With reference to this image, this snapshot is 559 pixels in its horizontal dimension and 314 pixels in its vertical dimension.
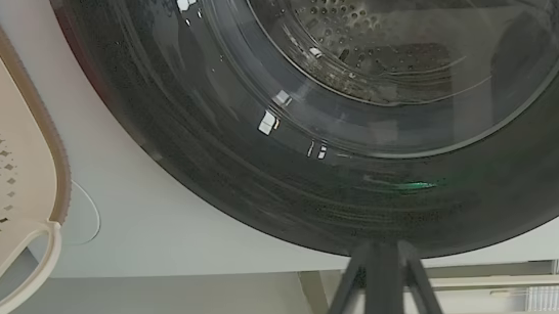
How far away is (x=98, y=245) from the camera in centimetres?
59.8

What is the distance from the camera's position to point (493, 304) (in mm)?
1526

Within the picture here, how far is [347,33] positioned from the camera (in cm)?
43.4

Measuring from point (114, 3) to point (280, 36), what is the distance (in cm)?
12.8

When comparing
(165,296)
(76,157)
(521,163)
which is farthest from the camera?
(165,296)

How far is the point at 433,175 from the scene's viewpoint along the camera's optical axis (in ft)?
1.36

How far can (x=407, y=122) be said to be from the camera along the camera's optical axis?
0.44 m

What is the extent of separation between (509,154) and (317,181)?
16.5 centimetres

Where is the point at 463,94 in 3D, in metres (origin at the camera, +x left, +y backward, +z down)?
(-0.156, -0.411, -0.054)

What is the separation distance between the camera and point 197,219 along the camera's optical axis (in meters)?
0.54

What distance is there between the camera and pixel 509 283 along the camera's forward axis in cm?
145.8

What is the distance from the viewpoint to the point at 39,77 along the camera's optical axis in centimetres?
48.8

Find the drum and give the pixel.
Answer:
[379, 38]

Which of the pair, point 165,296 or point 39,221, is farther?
point 165,296

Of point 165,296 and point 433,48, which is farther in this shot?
point 165,296

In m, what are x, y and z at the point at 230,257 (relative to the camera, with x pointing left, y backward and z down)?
(0.049, -0.563, 0.108)

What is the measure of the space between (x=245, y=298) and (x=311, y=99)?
33.35 inches

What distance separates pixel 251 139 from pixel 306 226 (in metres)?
0.09
